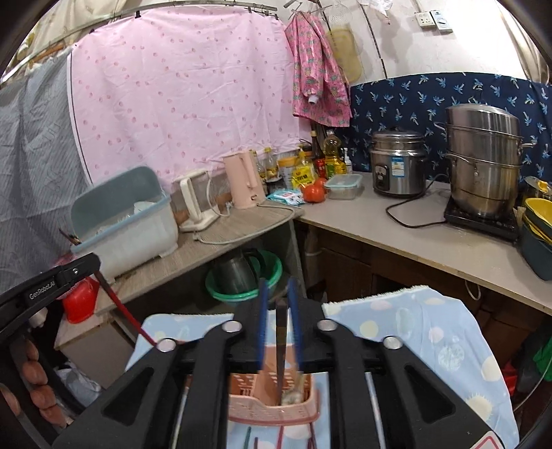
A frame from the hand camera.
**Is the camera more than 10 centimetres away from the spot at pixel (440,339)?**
yes

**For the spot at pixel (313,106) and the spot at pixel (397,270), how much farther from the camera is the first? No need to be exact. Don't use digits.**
forty centimetres

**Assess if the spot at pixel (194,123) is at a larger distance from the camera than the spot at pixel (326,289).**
no

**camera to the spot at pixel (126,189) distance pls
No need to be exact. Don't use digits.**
sixty-six centimetres

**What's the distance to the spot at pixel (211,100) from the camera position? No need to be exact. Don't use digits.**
eighty-three centimetres

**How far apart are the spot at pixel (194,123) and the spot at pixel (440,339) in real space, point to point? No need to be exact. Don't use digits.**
one hundred nine centimetres

